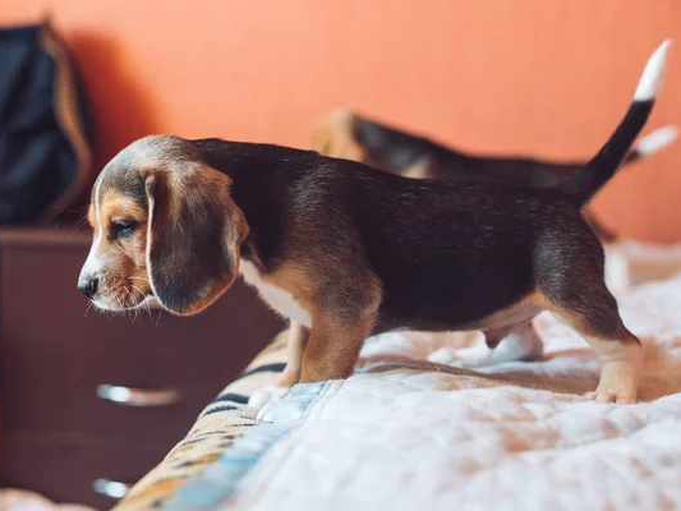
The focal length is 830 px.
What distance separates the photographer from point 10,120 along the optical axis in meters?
1.93

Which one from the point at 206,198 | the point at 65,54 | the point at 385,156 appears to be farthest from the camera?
the point at 65,54

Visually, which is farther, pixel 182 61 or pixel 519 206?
pixel 182 61

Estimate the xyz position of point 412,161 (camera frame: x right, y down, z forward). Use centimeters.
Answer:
(14, -19, 168)

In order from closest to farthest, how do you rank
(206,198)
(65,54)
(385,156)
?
(206,198) < (385,156) < (65,54)

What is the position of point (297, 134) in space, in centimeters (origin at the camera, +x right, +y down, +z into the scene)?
(-11, -31, 210)

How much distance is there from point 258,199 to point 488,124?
145 cm

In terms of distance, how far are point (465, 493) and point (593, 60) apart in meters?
1.75

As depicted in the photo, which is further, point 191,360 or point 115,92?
point 115,92

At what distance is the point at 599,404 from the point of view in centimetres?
75

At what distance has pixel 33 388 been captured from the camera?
69.1 inches

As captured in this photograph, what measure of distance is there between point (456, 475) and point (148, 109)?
5.76 ft

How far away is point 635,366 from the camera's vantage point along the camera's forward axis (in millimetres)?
858

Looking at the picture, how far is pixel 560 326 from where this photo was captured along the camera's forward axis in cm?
119

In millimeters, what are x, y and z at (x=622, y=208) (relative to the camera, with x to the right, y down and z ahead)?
(718, -119, 2126)

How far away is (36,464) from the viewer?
70.4 inches

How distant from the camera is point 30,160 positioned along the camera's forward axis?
187 cm

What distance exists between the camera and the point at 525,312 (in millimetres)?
880

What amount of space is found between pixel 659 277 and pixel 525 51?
26.3 inches

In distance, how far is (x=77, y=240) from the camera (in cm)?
164

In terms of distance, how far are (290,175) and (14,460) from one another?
51.7 inches

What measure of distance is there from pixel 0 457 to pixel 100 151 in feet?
2.46

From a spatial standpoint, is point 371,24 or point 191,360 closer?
point 191,360
